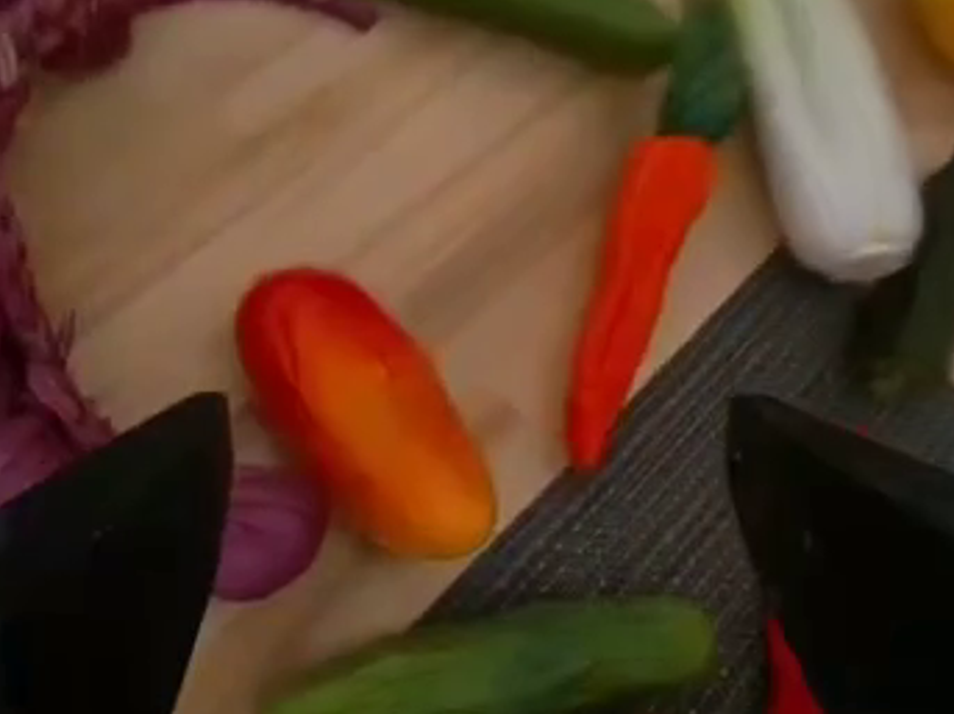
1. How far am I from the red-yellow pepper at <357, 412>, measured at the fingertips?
The red-yellow pepper at <357, 412> is 7.3 inches away.
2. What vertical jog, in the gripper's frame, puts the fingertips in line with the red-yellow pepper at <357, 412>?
Shift 3.3 inches down.
